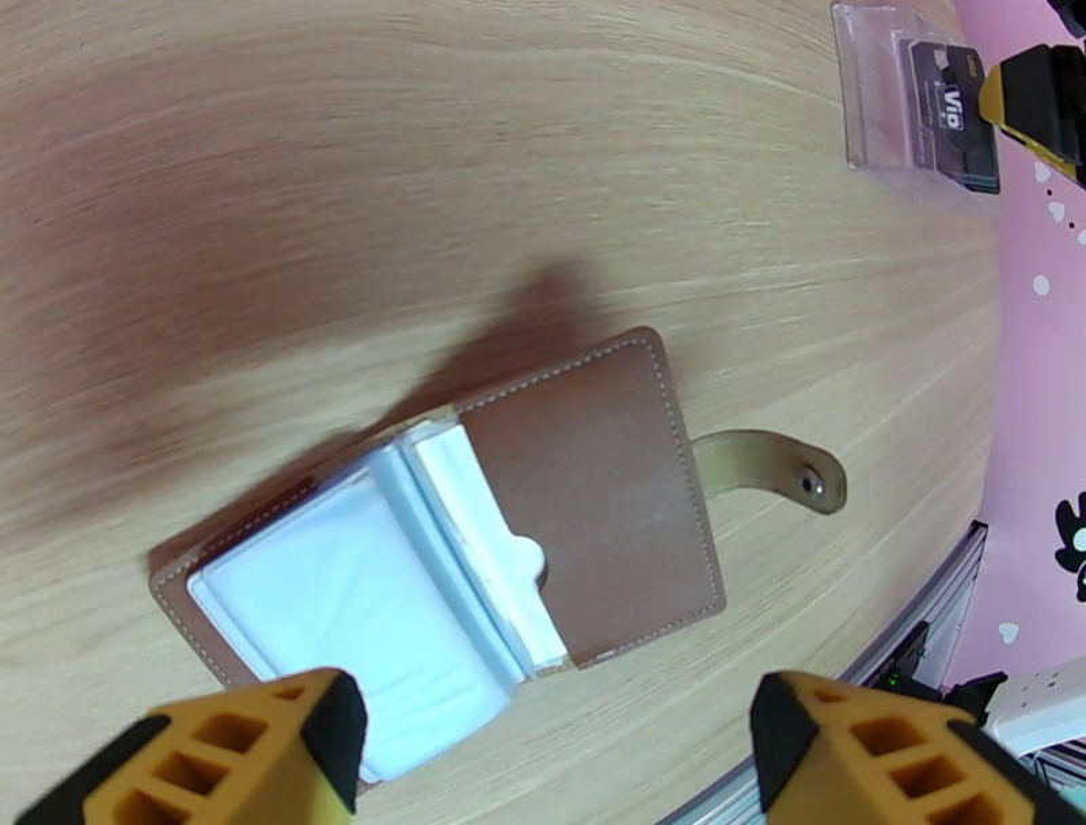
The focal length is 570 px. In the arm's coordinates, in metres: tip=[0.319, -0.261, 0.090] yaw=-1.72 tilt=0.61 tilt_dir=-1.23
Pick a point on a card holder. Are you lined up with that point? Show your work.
Card holder: at (597, 502)
Where the gripper would land if lowered straight down: (418, 558)
Gap right in the picture ≈ 0.049 m
Gap up in the picture ≈ 0.012 m
Picture right, in the arm's axes = (cos(yaw), sin(yaw)) = (cos(-1.72), sin(-1.72)) = (-0.149, -0.989)
Picture up, in the arm's axes = (-sin(yaw), cos(yaw)) = (0.989, -0.149)
Move = gap right * picture right + gap up * picture up = 0.049 * (-0.149, -0.989) + 0.012 * (0.989, -0.149) = (0.005, -0.050) m
Goal = tip + move = (0.319, -0.261) + (0.005, -0.050) = (0.324, -0.311) m
Distance to move = sqrt(0.005^2 + (-0.050)^2) = 0.050 m
Lined up (within 0.02 m)? 0.050 >= 0.02, so no
